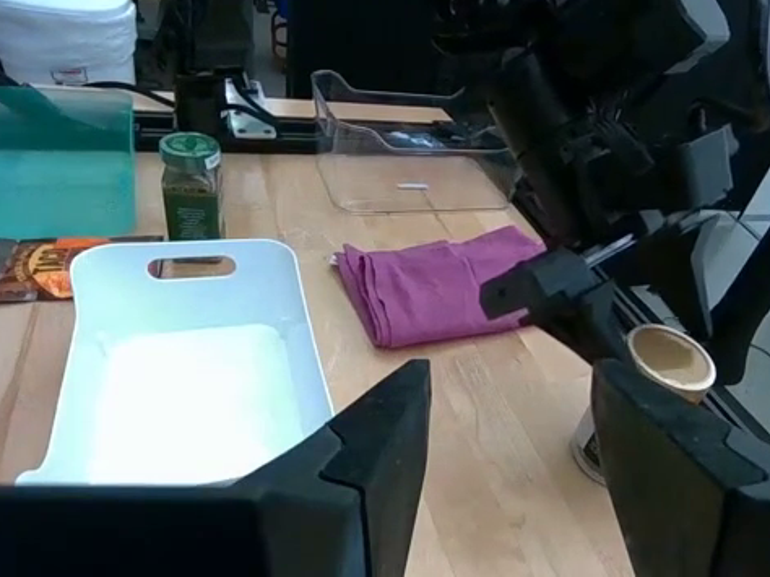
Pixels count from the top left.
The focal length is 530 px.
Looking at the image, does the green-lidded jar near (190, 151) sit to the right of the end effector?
no
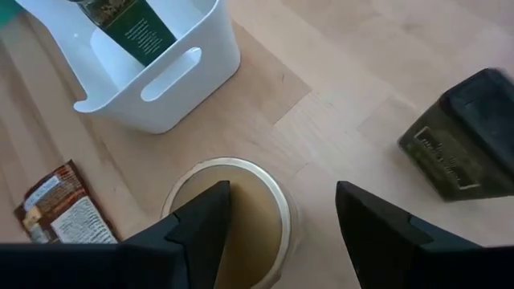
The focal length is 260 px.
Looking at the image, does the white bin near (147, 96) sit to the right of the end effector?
no
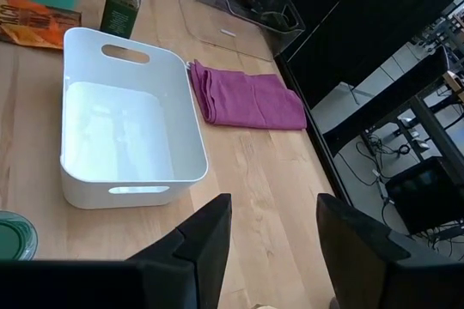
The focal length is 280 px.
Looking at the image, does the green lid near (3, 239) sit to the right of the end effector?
no
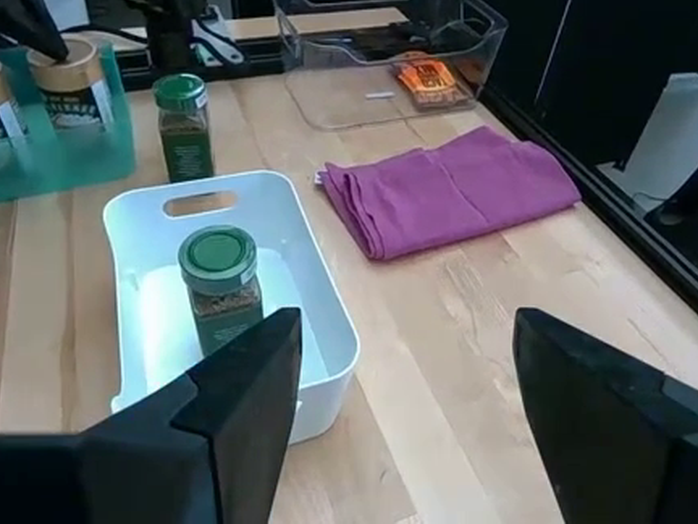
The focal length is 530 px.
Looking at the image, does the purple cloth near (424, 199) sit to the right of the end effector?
yes
